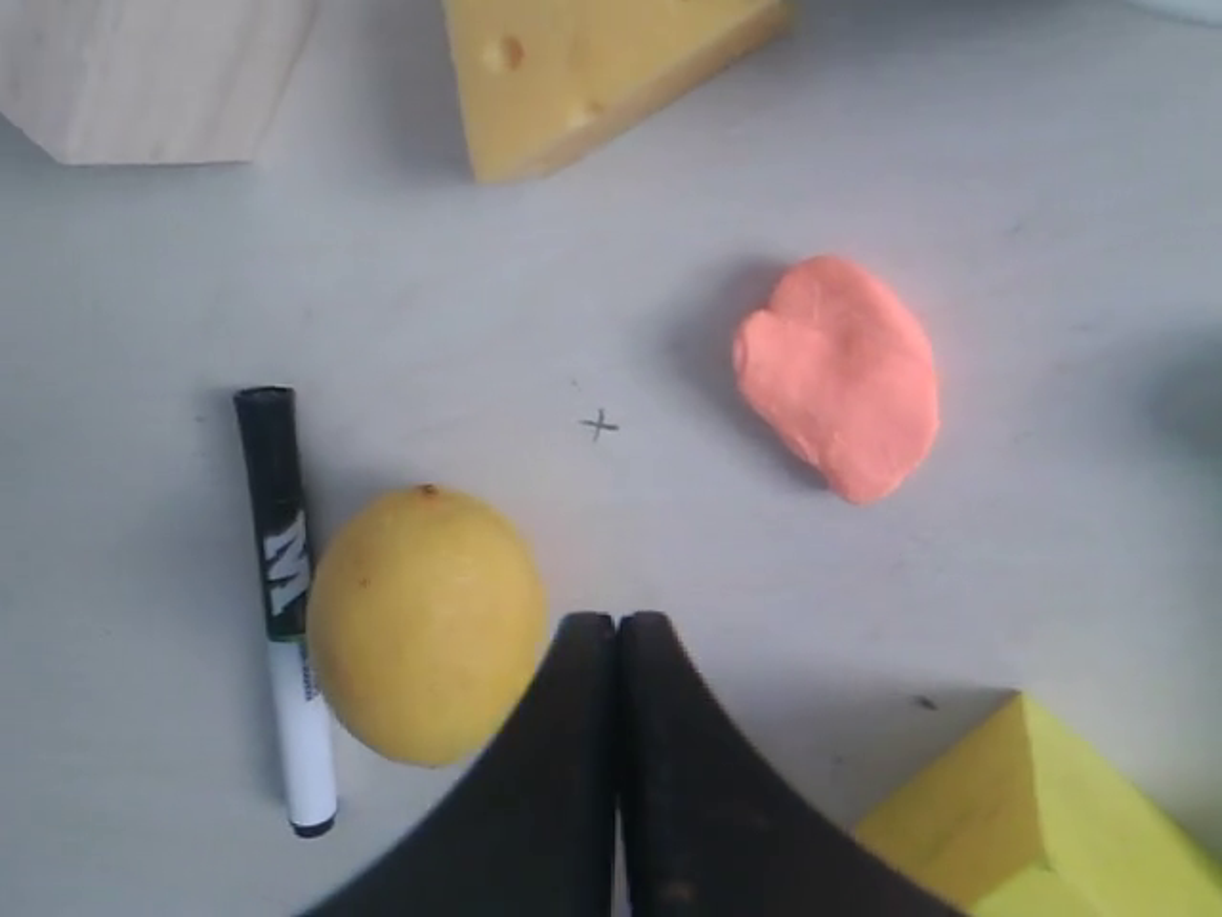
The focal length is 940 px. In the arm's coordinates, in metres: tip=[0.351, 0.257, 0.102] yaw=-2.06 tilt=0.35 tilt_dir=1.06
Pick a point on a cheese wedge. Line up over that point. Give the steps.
Cheese wedge: pixel (558, 75)
Going straight down, the gripper lands at: (771, 421)
Gap right in the image ≈ -0.048 m
Gap up in the image ≈ 0.074 m
Image right, in the arm's axes = (cos(yaw), sin(yaw)) = (cos(-2.06), sin(-2.06)) = (-0.470, -0.883)
Image up, in the arm's axes = (-sin(yaw), cos(yaw)) = (0.883, -0.470)
Move = gap right × image right + gap up × image up = -0.048 × (-0.470, -0.883) + 0.074 × (0.883, -0.470) = (0.088, 0.008) m
Goal = tip + move = (0.351, 0.257) + (0.088, 0.008) = (0.439, 0.265) m
Length of the move = √(0.088² + 0.008²) = 0.088 m
Already lined up (within 0.02 m)? 0.088 ≥ 0.02, so no
